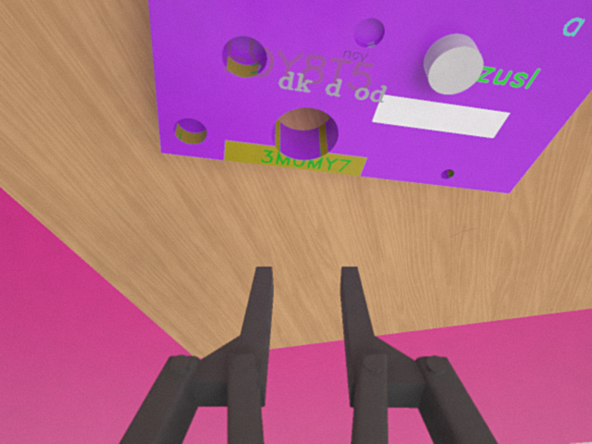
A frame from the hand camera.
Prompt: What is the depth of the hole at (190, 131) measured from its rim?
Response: 0.8cm

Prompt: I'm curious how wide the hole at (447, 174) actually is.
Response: 0.6cm

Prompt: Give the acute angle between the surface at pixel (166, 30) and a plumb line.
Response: 90°

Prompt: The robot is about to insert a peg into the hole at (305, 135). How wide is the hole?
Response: 2.9cm

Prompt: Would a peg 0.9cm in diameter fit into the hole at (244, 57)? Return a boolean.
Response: true

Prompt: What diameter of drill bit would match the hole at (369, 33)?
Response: 1.1cm

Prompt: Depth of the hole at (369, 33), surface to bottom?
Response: 0.3cm

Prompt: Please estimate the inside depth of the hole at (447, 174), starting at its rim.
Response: 0.5cm

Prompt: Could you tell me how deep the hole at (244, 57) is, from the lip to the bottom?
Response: 0.9cm

